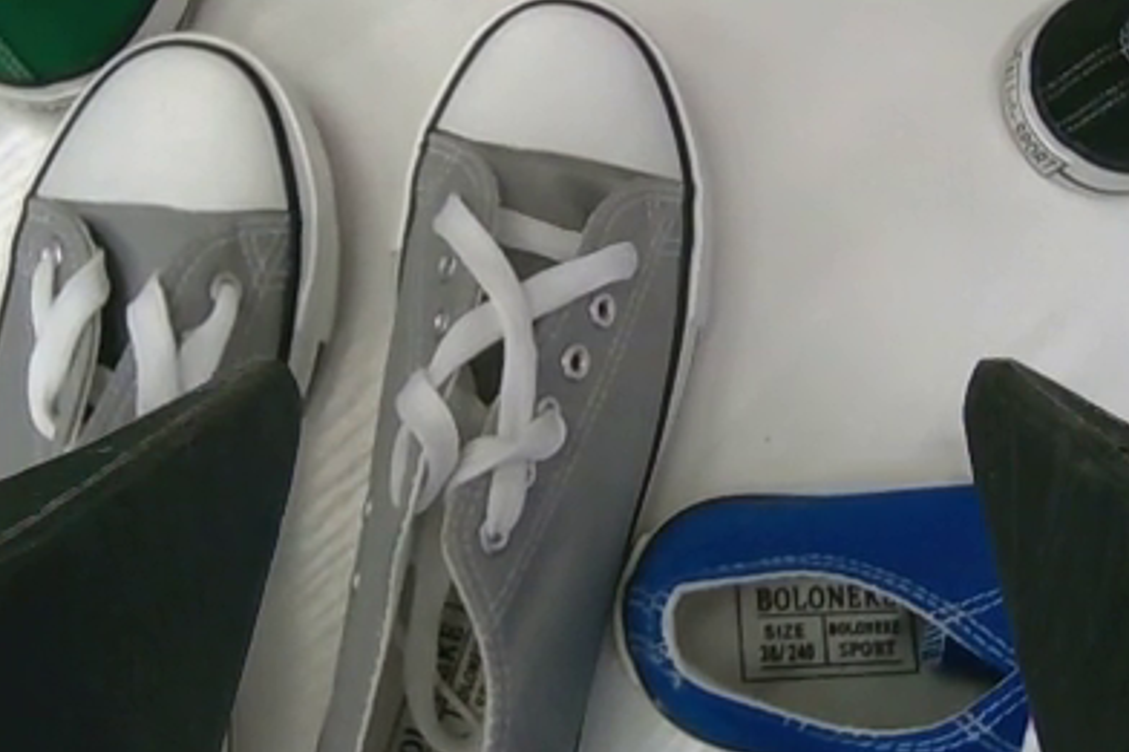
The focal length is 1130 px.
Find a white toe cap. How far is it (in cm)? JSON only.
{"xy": [563, 82], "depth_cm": 31.5}
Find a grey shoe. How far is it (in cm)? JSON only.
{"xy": [174, 254], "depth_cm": 28.9}
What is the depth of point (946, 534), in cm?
28.6
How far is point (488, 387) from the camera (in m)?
0.264
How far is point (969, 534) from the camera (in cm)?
28.7
